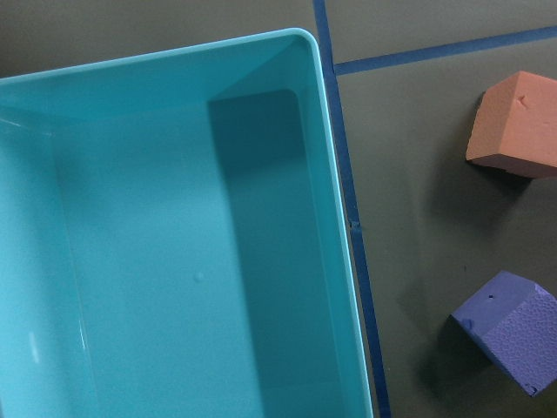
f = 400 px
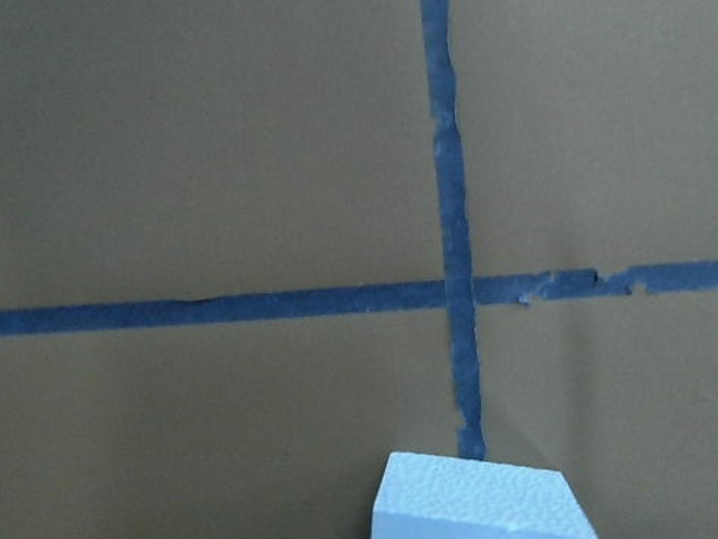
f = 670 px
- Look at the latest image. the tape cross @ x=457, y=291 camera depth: 23.6 centimetres
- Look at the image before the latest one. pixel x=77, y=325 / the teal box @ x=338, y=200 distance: 26.3 centimetres
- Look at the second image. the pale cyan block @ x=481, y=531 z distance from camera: 17.7 centimetres
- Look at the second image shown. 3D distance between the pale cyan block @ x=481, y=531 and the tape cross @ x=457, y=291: 8.5 centimetres
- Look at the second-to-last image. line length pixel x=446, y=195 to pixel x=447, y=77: 10.1 centimetres
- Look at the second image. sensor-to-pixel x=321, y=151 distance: 24.1 centimetres
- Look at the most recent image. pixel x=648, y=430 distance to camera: 22.9 centimetres
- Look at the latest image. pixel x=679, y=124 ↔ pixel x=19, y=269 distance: 24.4 centimetres
